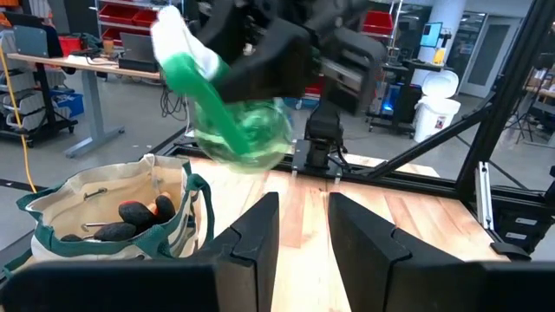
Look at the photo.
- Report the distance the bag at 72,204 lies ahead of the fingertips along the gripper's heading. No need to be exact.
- The forward distance from the fingertips along the approach axis to the bag at 72,204 is 19 centimeters.
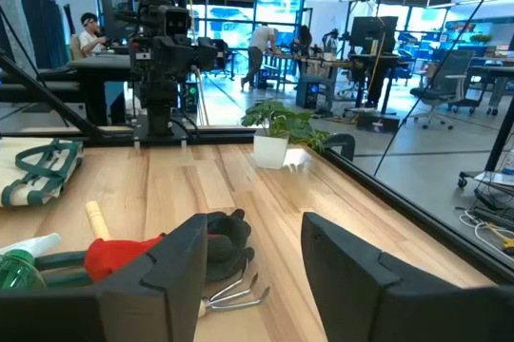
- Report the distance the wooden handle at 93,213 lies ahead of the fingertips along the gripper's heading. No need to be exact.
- The forward distance from the fingertips along the approach axis to the wooden handle at 93,213 is 22 centimeters.
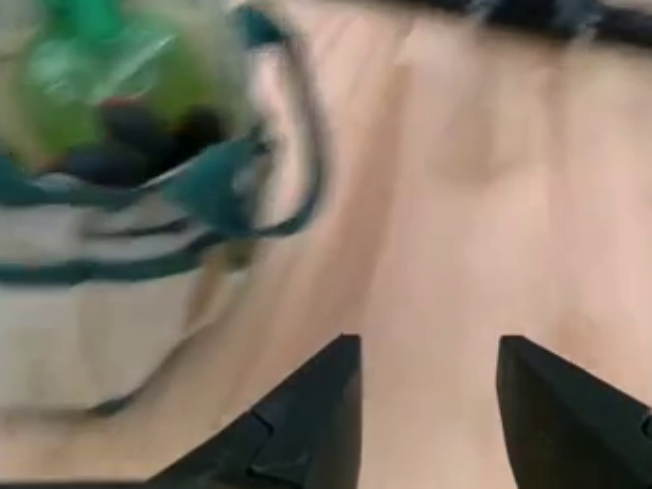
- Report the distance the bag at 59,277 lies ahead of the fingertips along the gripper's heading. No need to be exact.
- The forward distance from the fingertips along the approach axis to the bag at 59,277 is 10 centimeters.
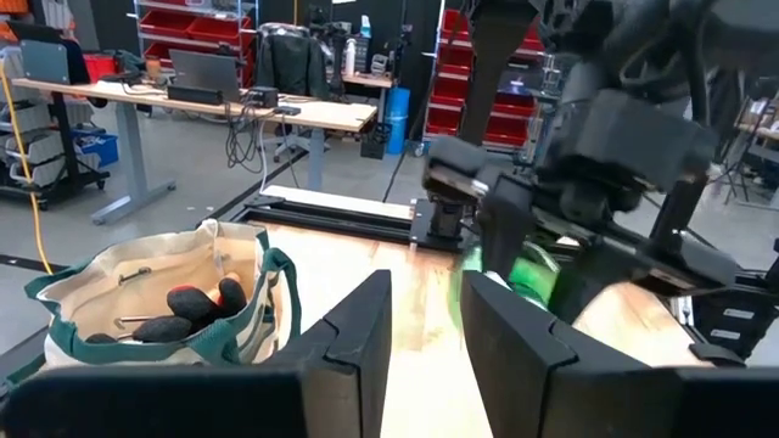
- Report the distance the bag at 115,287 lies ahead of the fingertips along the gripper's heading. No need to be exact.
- The forward distance from the fingertips along the approach axis to the bag at 115,287 is 20 centimeters.
